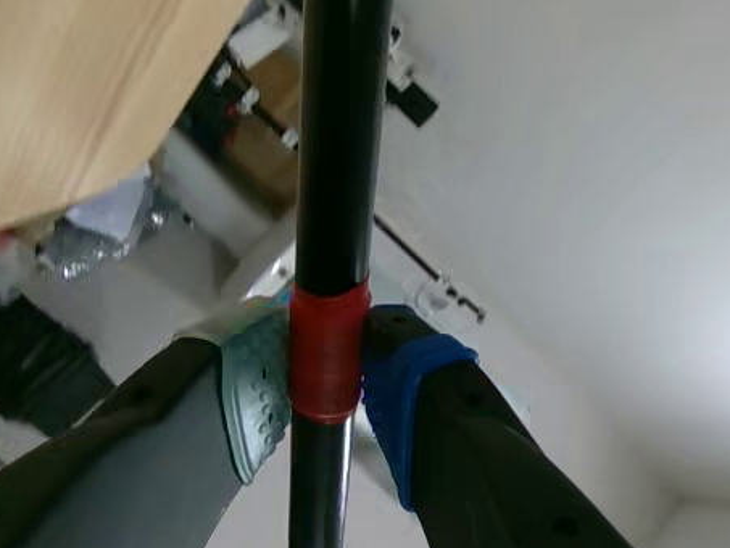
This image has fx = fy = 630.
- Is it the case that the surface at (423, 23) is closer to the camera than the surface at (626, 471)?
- yes
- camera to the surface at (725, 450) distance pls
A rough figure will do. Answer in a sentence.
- Along the camera's viewing axis, the surface at (725, 450) is 7 feet out.
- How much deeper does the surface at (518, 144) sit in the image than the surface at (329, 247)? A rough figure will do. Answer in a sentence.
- Along the depth axis, the surface at (518, 144) lies beyond the surface at (329, 247) by 5 feet.
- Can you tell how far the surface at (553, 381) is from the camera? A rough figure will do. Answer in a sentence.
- By my estimate, the surface at (553, 381) is 8 feet from the camera.
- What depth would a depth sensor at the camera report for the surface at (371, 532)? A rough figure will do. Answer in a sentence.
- The surface at (371, 532) lies at roughly 7 feet from the camera.
